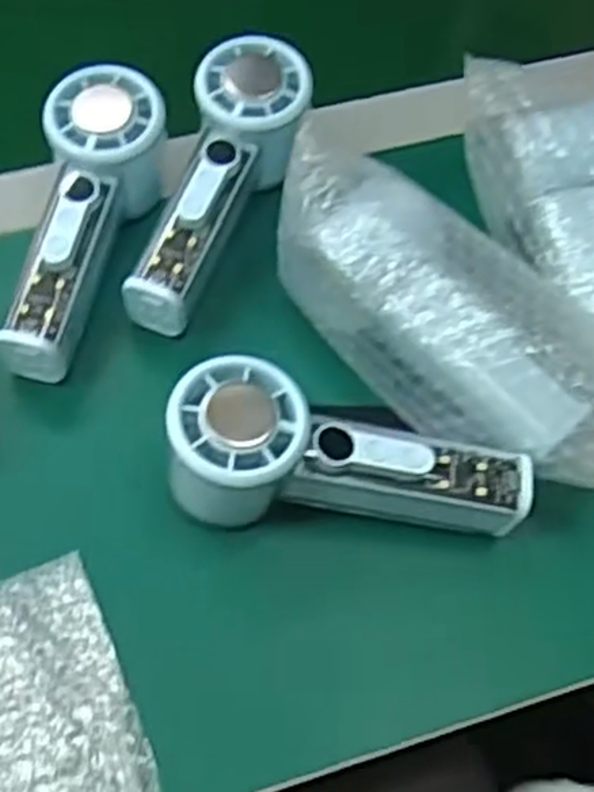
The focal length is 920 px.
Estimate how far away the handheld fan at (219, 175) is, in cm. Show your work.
Opposite edges: (272, 37), (158, 335)
Actual size ≈ 16.2 cm
Size in pixels = √((272 - 158)² + (335 - 37)²) = 319 px
Depth = focal length × actual size / size in pixels = 920 × 16.2 / 319 = 46.7 cm
